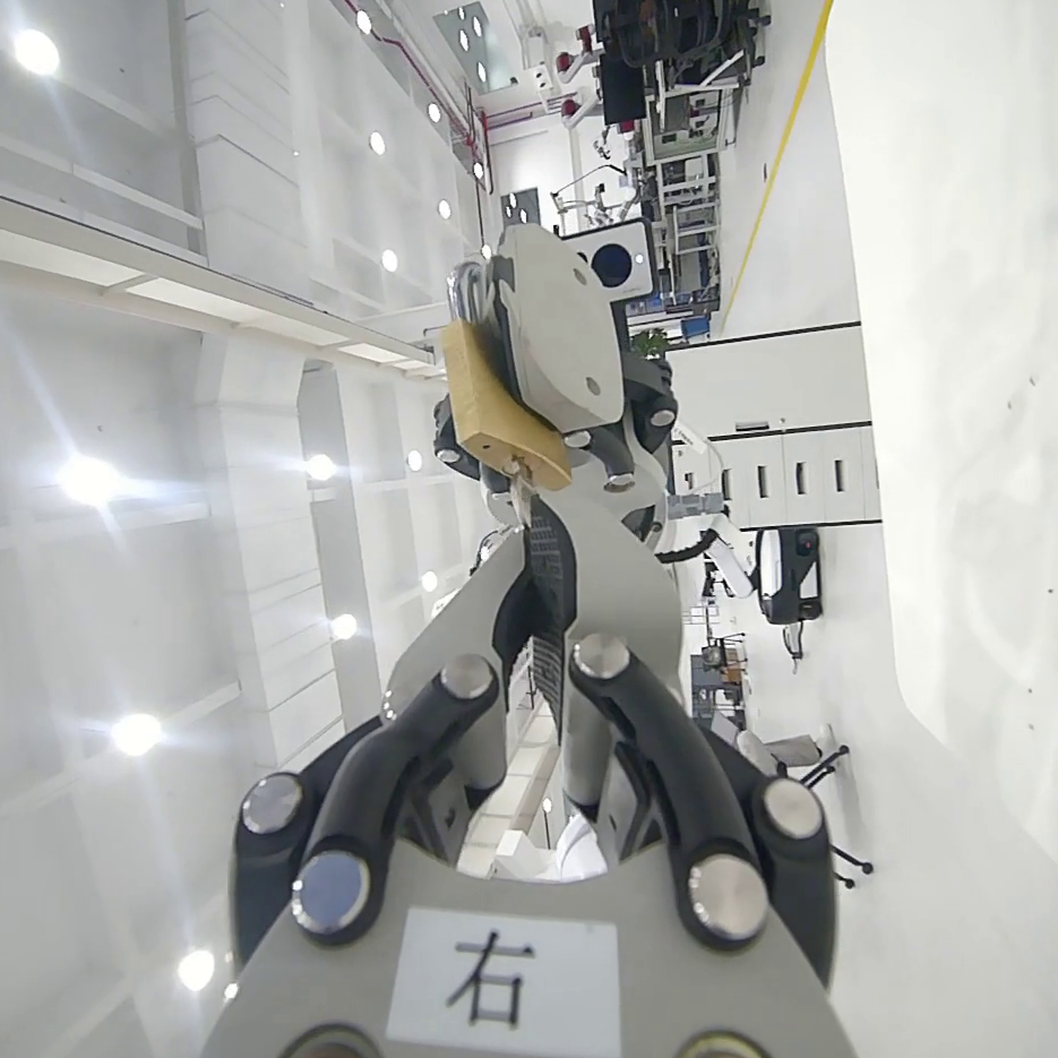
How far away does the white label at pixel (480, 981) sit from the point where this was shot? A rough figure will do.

5 cm.

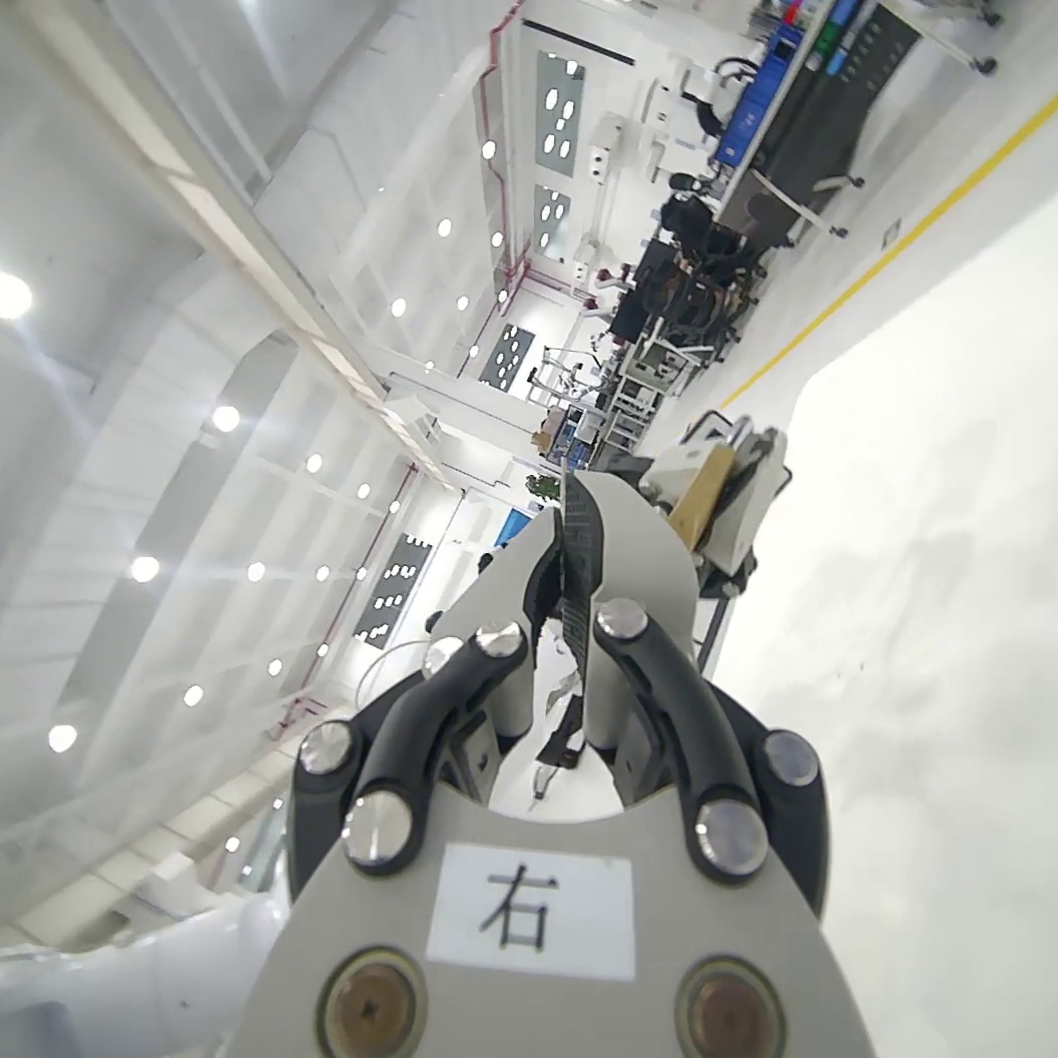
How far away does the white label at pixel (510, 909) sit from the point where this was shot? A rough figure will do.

5 cm.

